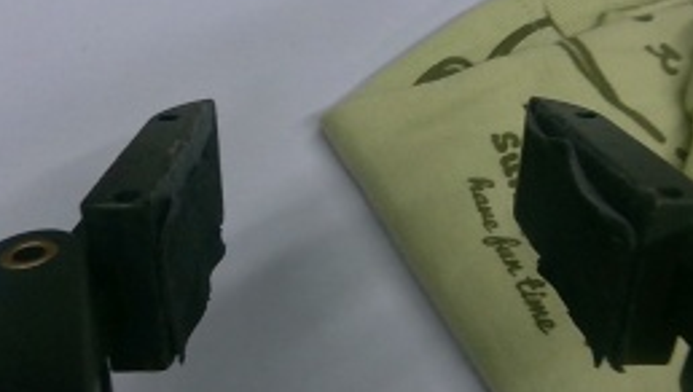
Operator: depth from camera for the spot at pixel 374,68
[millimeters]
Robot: 142mm
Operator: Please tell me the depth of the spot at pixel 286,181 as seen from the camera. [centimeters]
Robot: 13.1cm
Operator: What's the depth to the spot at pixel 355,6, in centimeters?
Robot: 14.8cm
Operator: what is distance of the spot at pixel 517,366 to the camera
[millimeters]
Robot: 115mm
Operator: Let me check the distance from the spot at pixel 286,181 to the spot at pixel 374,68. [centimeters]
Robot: 3.7cm
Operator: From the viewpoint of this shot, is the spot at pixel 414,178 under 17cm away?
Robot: yep
